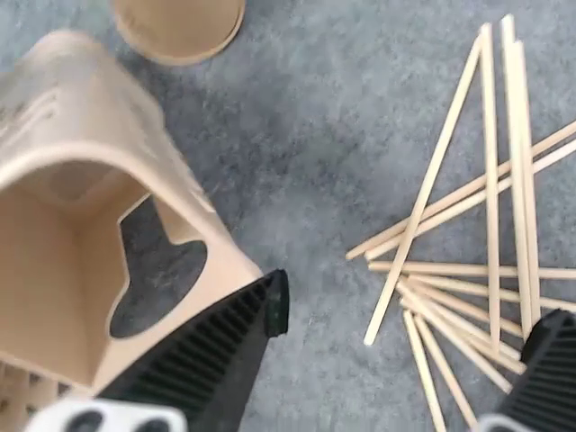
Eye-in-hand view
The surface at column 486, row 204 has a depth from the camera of 9.6 inches.
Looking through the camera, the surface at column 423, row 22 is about 9.7 inches away.
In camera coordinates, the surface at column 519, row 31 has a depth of 9.6 inches.
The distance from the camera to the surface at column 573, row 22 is 9.6 inches.
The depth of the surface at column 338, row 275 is 9.7 inches.
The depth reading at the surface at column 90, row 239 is 9.3 inches.
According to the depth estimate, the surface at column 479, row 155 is 9.6 inches from the camera.
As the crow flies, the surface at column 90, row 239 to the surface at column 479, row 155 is 9.2 inches.
